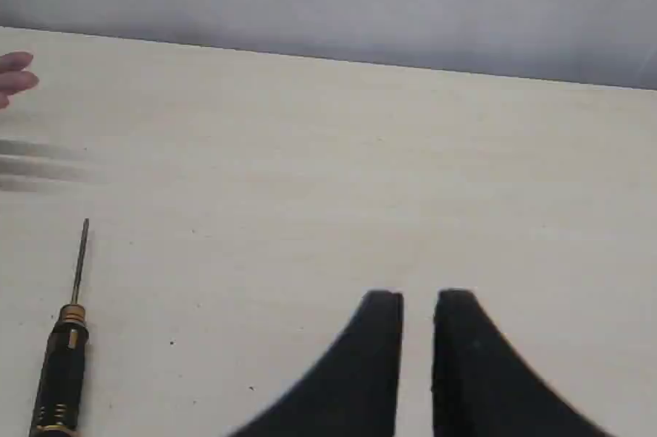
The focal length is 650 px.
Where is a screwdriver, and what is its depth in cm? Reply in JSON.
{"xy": [51, 434], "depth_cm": 27.1}
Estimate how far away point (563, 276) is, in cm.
41.3
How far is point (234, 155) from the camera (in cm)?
50.2
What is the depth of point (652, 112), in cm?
64.3
